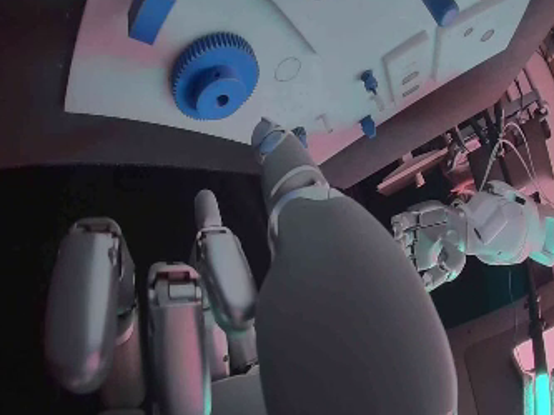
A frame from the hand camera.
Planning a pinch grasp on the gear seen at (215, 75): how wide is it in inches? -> 2.3
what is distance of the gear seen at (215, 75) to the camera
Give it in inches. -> 4.8
